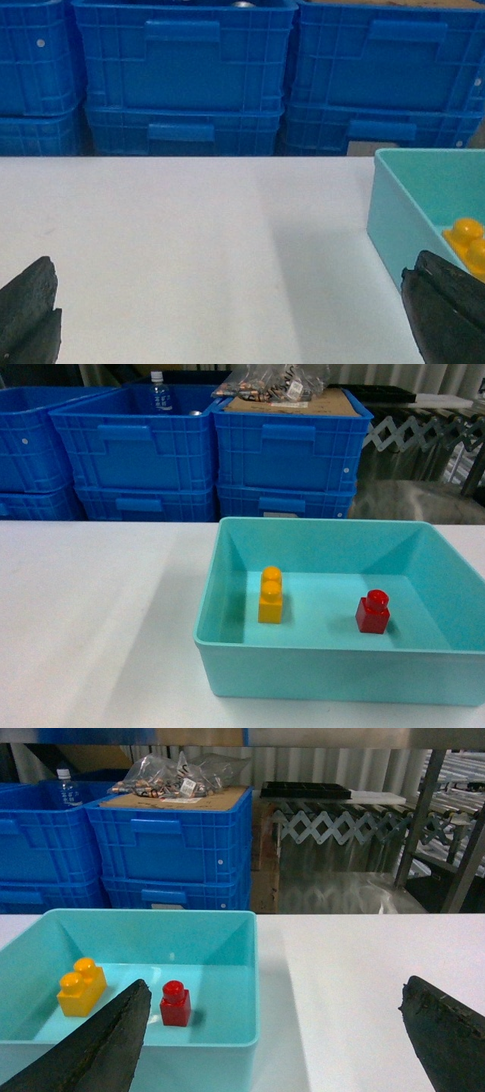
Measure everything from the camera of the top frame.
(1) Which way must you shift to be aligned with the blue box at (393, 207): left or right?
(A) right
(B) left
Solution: (A)
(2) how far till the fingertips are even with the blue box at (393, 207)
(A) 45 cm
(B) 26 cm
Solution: (B)
